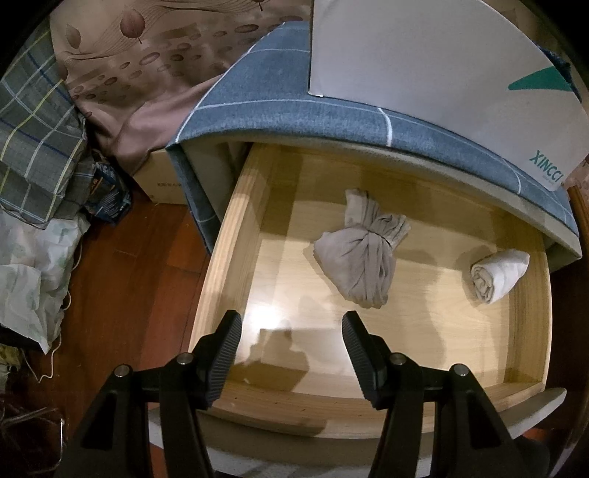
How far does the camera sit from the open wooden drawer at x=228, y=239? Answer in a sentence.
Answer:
The open wooden drawer at x=228, y=239 lies at roughly 161 millimeters from the camera.
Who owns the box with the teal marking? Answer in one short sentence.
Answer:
I can't tell from the photo who owns it.
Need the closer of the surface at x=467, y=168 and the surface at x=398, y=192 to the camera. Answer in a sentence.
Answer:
The nearer to the camera, of the surface at x=467, y=168 and the surface at x=398, y=192, is the surface at x=467, y=168.
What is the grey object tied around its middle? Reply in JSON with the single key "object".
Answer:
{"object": "bundle of cloth"}
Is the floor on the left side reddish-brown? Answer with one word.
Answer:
Yes
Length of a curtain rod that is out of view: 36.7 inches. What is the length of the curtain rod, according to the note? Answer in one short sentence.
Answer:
The curtain rod is 36.7 inches long.
